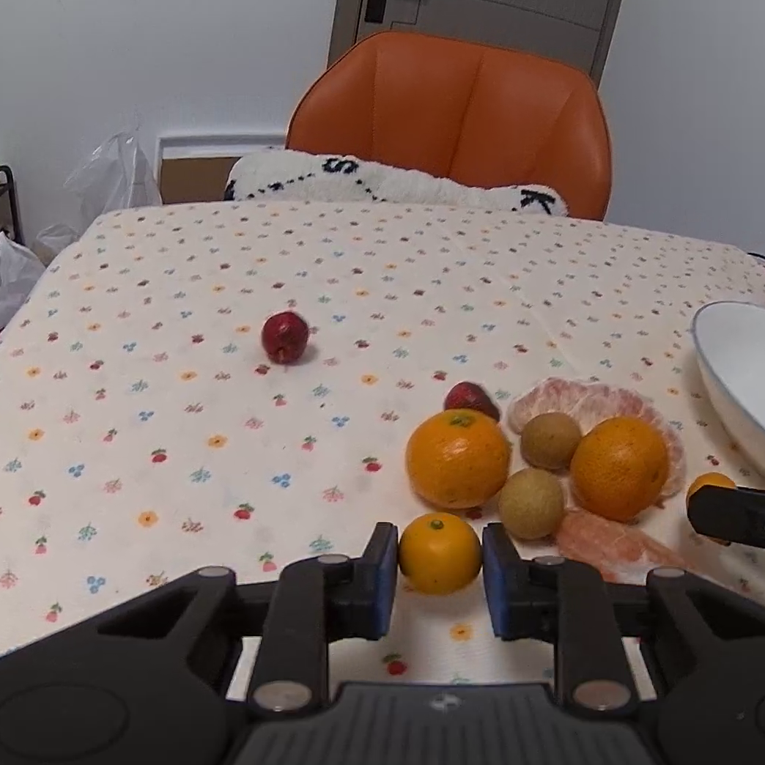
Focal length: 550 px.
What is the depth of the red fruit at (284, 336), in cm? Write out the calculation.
Actual span ≈ 2.6 cm
Endpoints: (278, 362), (291, 311)
Apparent span = √((291 − 278)² + (362 − 311)²) = 53 px
Distance from the camera = focal length × actual span ÷ apparent span = 550 × 2.6 ÷ 53 = 27.0 cm
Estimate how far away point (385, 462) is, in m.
0.226
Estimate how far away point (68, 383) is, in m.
0.222
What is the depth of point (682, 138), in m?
1.265
